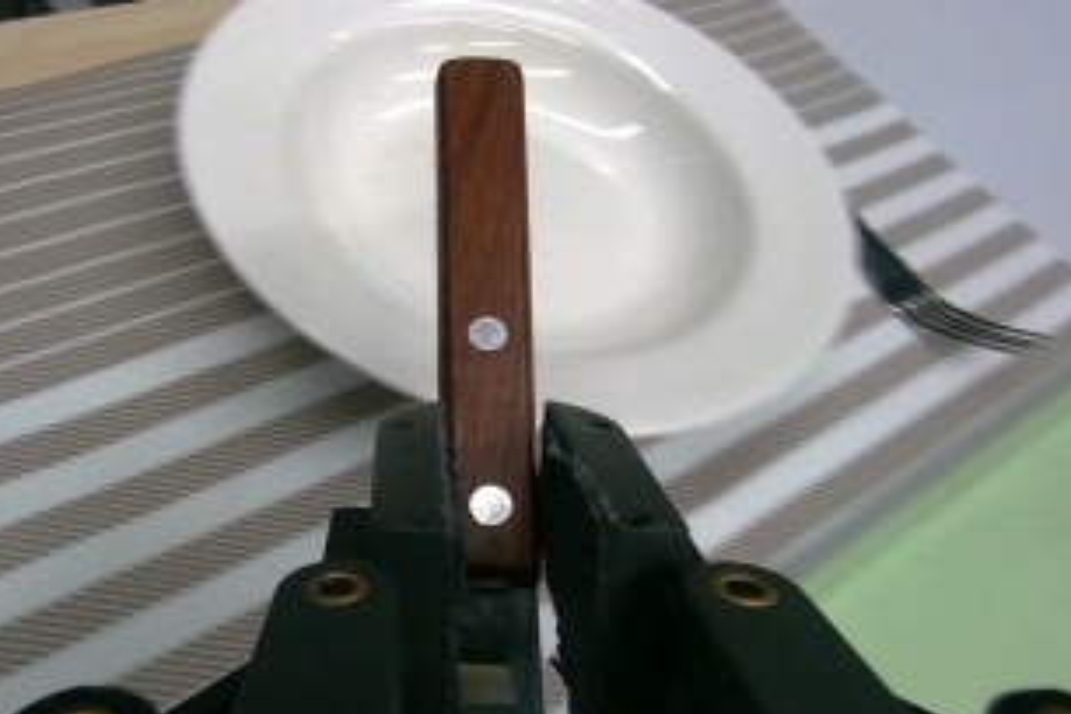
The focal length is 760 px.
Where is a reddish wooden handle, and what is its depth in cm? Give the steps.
Position in the image: (484, 348)
Endpoints: (441, 323), (528, 321)
Apparent size = sqrt((528 - 441)^2 + (323 - 321)^2) = 87 px
Physical size: about 1.2 cm
Distance = focal length * physical size / apparent size = 760 * 1.2 / 87 = 10.5 cm
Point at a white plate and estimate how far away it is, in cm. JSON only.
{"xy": [691, 243], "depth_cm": 25.4}
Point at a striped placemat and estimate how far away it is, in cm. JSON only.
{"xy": [33, 446], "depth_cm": 19.2}
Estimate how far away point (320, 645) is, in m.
0.063
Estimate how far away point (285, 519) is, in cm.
19.4
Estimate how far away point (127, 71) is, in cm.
28.0
